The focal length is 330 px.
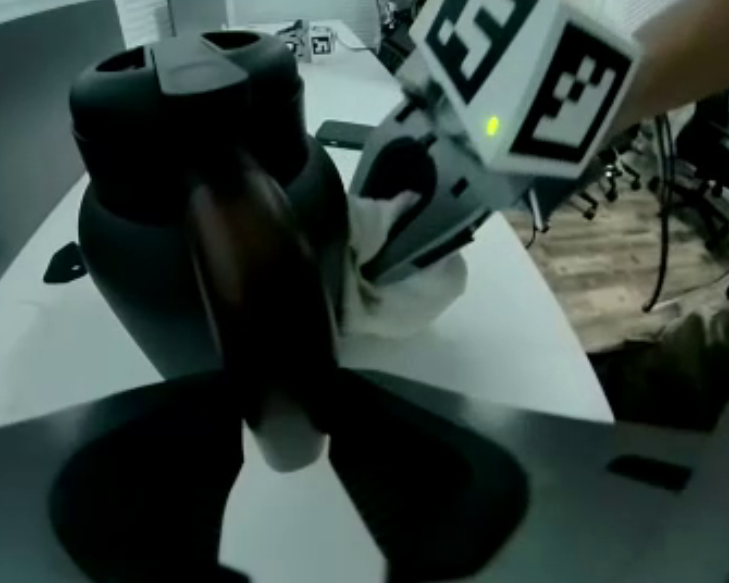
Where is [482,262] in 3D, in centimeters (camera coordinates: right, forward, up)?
(12.1, 34.2, 2.7)

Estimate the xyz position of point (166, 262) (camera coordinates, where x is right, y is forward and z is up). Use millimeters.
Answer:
(-74, 109, 9)

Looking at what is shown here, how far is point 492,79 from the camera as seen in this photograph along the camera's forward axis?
107 millimetres

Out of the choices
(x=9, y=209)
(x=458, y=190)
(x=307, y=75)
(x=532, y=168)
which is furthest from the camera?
(x=307, y=75)

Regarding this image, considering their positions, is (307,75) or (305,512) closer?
(305,512)

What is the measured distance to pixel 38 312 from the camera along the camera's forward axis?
9.14 inches

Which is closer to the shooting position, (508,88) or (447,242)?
(508,88)

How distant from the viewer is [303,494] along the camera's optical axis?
200 millimetres

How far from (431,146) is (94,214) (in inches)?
6.94

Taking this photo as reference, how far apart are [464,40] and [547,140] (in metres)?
0.053

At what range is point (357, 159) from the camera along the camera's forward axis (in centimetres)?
46.0

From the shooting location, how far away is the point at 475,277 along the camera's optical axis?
32.8 centimetres

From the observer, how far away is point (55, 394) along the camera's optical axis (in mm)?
197

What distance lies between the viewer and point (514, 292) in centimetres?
32.1

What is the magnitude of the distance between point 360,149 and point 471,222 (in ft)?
1.179

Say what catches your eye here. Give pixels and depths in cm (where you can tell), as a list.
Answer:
- kettle [196, 212]
- cloth [410, 273]: 21.4 cm

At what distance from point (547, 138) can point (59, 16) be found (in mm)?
587

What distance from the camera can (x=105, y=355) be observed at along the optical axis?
0.748ft
